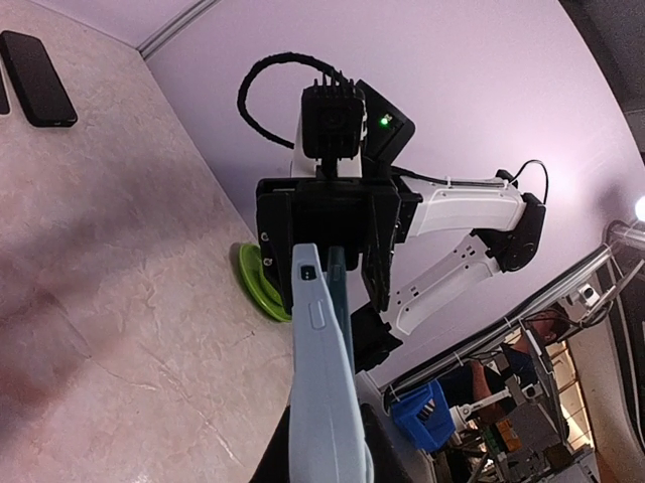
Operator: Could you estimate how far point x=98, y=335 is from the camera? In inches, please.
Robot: 9 in or so.
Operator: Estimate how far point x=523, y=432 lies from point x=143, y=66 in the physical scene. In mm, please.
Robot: Best guess: 4570 mm.
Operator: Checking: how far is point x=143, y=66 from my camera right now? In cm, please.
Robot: Around 62 cm.
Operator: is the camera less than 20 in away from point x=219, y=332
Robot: Yes
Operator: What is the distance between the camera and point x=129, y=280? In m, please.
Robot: Point x=129, y=280 sits about 0.31 m away.
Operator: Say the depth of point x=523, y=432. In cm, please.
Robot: The depth is 327 cm.
